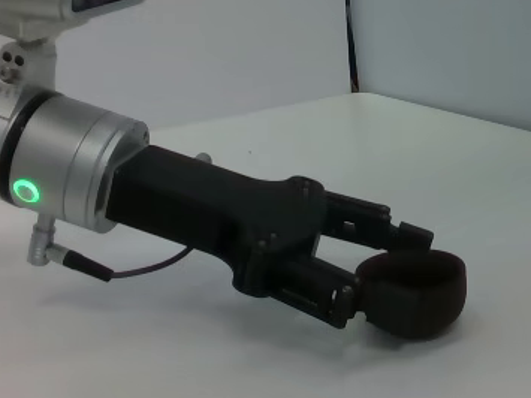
[request] teleop here, will the teacup fit between the pads at 8 centimeters open? (Y/N)
[reply] Y.
